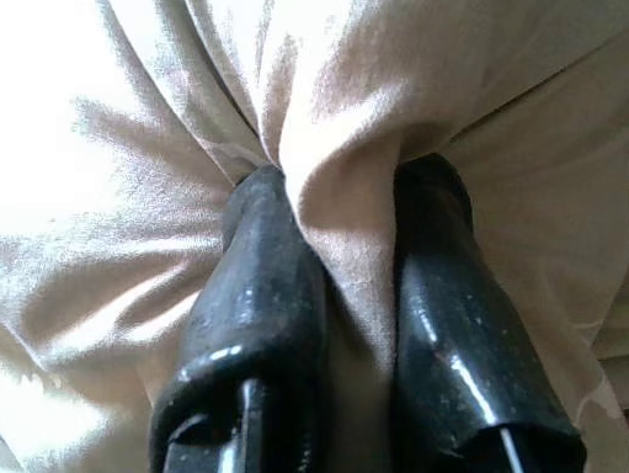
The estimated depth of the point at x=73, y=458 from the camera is five inches.
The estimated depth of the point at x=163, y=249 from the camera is four inches.
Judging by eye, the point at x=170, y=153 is four inches from the camera.
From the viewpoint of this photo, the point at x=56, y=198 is four inches away.
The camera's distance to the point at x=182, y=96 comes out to three inches.
